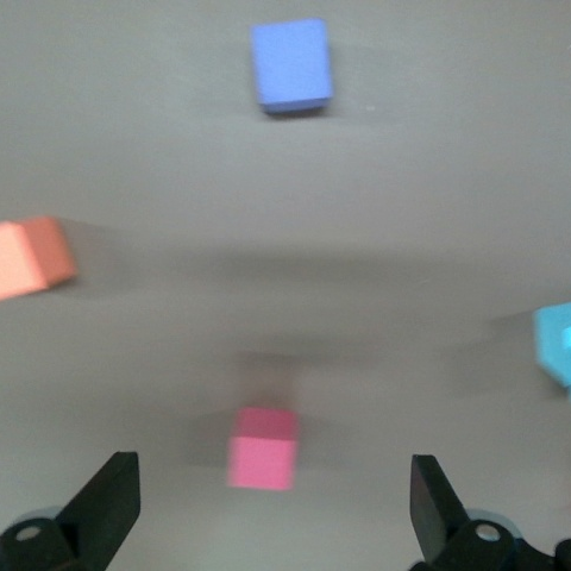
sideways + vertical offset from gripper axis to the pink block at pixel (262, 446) left 3.4 centimeters, down 11.9 centimeters
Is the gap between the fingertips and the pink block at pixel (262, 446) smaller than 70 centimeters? yes
